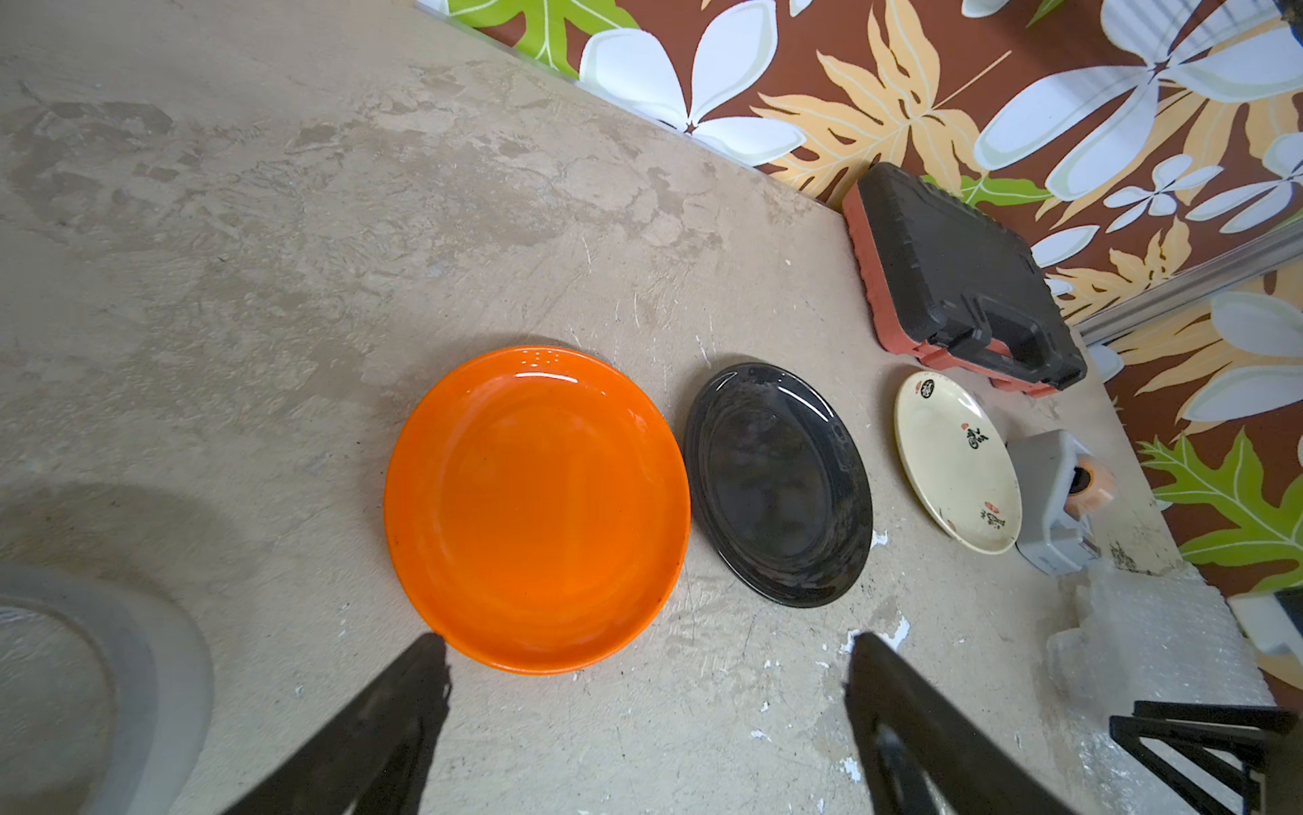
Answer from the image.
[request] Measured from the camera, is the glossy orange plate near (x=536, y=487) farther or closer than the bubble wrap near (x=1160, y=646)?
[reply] closer
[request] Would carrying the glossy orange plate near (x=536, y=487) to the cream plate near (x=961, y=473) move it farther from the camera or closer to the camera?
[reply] farther
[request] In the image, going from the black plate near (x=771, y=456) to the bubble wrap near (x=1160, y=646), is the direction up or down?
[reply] down
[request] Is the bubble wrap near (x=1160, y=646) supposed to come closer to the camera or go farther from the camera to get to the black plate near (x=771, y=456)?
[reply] closer
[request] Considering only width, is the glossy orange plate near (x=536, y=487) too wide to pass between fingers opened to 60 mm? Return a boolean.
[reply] true
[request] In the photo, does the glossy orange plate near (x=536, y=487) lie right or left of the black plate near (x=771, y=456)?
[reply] left
